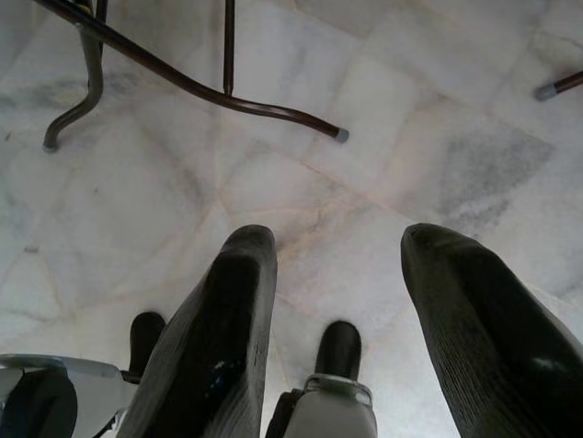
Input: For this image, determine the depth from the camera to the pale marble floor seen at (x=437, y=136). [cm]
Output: 71.2 centimetres.
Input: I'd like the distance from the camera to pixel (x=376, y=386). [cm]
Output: 62.8 centimetres.
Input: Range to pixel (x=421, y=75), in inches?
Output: 29.5 inches.
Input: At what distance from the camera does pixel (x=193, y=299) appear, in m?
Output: 0.072 metres.
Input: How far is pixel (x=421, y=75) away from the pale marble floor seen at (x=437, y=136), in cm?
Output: 13.7 centimetres.
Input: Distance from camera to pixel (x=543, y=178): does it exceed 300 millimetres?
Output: Yes.
